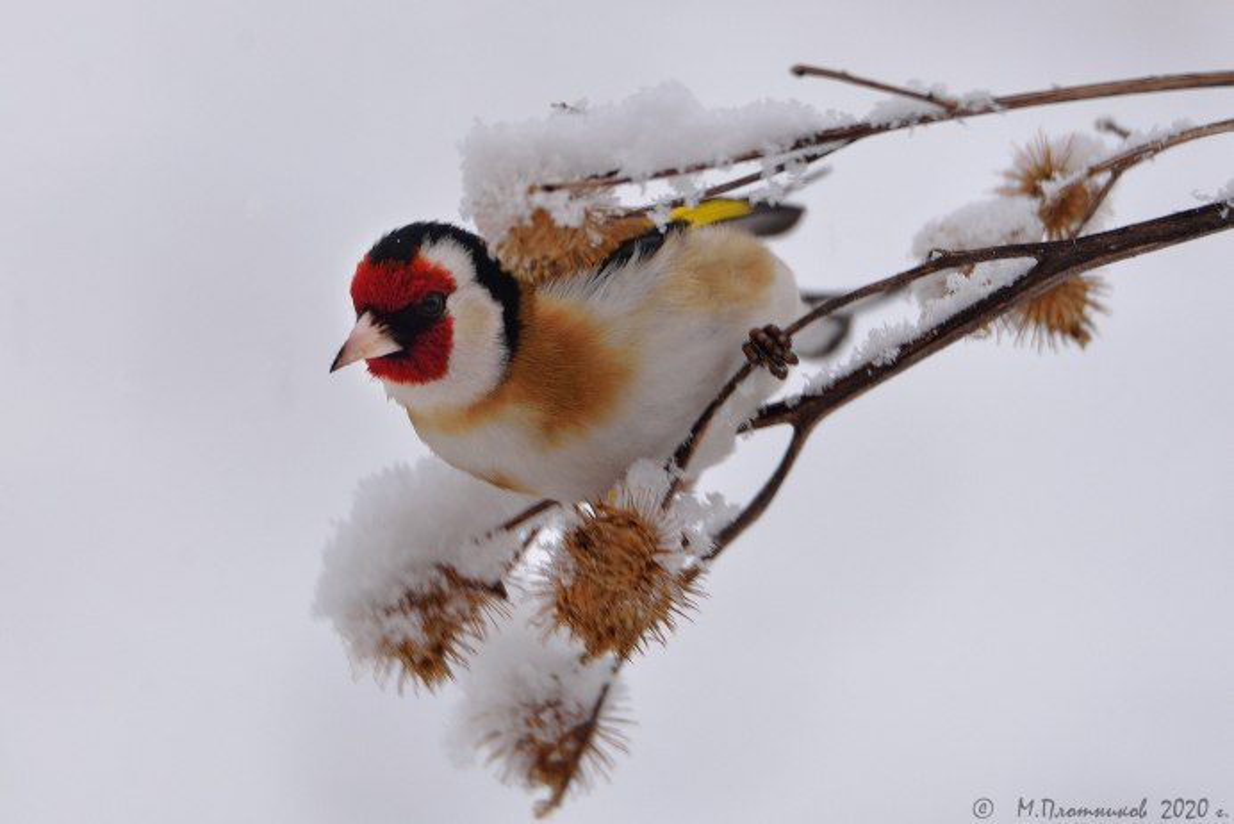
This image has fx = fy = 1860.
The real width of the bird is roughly 4.2 centimeters.
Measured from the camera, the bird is 34.7 centimeters away.
